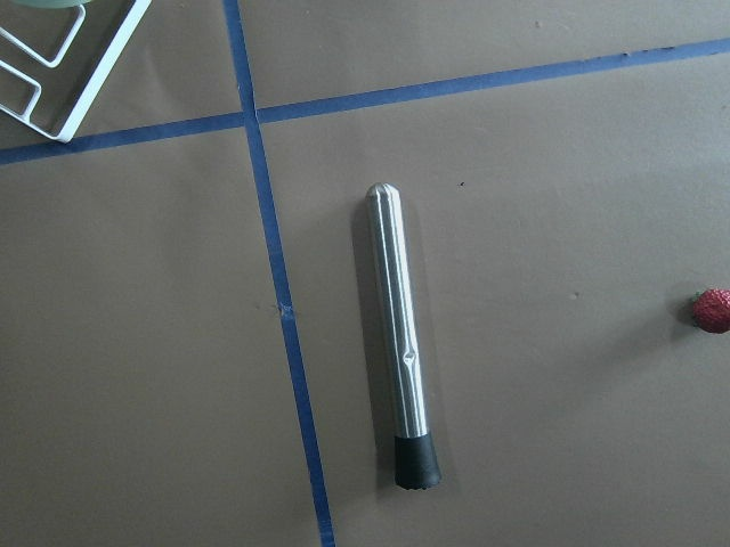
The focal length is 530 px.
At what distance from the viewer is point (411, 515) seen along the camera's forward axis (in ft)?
1.26

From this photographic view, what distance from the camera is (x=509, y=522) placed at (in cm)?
38.8

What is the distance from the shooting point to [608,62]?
1.215ft

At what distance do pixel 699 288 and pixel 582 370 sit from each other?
0.10 meters

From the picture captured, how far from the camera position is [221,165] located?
0.36m

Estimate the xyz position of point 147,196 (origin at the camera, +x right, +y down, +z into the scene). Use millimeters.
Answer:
(-146, -54, 356)

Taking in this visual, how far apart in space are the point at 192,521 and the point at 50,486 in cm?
9.9

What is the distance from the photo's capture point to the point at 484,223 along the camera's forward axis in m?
0.37

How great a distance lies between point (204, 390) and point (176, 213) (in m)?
0.12

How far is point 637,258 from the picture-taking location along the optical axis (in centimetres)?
38.1

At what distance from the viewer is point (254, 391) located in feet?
1.21

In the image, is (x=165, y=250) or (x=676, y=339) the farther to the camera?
(x=676, y=339)

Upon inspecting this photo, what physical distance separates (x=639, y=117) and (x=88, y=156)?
0.38 meters

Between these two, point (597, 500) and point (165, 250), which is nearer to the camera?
point (165, 250)

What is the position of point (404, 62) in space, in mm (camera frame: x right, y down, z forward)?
(26, -146, 361)

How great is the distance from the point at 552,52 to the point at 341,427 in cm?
30.1

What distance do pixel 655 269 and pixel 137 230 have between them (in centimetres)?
36.4

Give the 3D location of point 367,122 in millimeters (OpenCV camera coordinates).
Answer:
(2, -105, 363)

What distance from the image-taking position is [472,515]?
1.267 ft

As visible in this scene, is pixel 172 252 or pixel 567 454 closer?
pixel 172 252

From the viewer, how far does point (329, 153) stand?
1.189ft
